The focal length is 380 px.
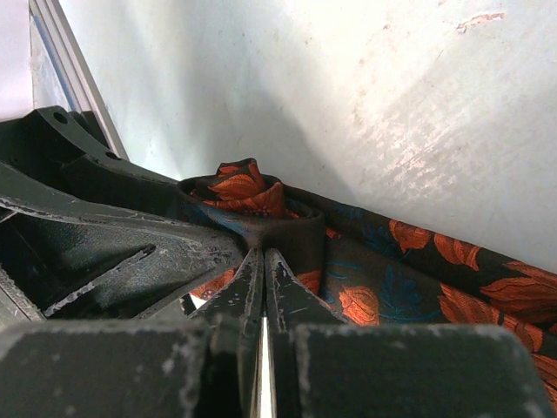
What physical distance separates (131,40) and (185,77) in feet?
0.247

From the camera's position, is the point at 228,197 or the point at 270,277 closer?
the point at 270,277

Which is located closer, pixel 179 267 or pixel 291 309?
pixel 291 309

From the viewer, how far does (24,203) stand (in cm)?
12.9

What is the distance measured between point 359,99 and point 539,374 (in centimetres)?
11.0

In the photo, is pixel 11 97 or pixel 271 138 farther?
pixel 11 97

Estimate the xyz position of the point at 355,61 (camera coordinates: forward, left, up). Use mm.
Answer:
(127, -26, 50)

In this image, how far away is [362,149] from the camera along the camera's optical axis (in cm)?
13.3

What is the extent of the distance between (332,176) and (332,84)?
34 millimetres

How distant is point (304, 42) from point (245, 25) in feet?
0.122

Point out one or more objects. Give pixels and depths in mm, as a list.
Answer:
- unrolled length (451,286): 110 mm

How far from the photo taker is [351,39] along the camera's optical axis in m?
0.126

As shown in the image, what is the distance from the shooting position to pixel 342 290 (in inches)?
5.58

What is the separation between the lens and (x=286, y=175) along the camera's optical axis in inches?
6.56

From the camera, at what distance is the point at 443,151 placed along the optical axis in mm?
112

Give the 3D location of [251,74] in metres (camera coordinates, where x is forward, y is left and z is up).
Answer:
(0.168, 0.013, 0.061)

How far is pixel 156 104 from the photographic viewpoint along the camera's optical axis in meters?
0.249

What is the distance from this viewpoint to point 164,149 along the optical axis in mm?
255
